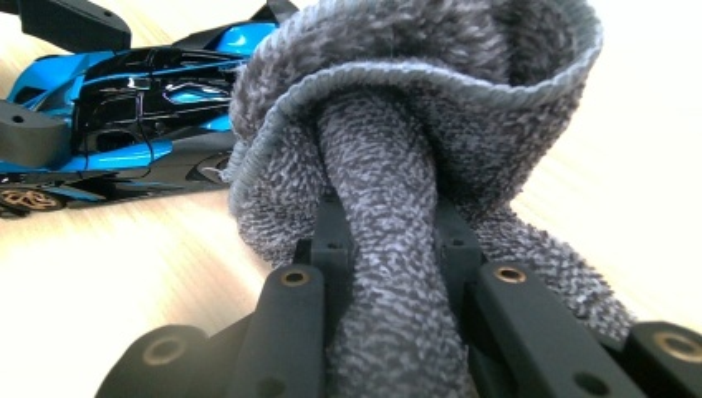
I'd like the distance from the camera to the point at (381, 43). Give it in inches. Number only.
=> 3
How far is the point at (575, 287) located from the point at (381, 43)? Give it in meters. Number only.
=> 0.07
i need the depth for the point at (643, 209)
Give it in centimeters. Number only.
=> 12
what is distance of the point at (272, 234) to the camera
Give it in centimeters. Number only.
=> 10
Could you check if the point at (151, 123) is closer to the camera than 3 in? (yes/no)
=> no
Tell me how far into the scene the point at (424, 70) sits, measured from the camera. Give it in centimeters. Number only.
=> 7
